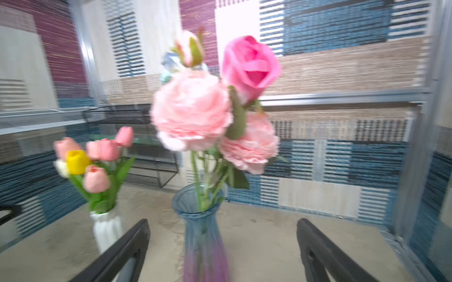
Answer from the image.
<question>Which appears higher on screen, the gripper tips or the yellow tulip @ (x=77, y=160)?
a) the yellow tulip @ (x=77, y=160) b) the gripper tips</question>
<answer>a) the yellow tulip @ (x=77, y=160)</answer>
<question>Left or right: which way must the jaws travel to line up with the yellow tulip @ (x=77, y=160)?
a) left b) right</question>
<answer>a) left</answer>
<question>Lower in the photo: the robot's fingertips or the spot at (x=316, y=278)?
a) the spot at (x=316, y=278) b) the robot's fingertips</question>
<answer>a) the spot at (x=316, y=278)</answer>
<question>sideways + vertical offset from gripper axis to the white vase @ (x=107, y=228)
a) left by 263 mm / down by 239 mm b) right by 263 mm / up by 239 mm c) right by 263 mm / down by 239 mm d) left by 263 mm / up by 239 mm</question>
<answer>a) left by 263 mm / down by 239 mm</answer>
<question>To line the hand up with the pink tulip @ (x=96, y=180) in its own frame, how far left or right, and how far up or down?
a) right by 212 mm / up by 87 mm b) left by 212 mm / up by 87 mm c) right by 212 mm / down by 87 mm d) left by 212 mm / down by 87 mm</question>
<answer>d) left by 212 mm / down by 87 mm</answer>
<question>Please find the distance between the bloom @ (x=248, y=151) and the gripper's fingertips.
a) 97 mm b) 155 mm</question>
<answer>a) 97 mm</answer>
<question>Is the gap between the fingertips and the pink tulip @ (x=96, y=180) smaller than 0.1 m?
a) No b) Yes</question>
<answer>a) No</answer>
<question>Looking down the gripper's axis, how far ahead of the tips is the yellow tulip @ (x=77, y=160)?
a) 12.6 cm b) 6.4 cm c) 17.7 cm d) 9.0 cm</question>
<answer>c) 17.7 cm</answer>
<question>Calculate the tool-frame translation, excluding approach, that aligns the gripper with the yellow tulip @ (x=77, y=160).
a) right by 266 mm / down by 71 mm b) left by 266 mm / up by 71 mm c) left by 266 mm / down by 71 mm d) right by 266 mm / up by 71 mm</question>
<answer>c) left by 266 mm / down by 71 mm</answer>
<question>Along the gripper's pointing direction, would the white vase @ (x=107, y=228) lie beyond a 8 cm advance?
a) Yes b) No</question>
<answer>a) Yes</answer>
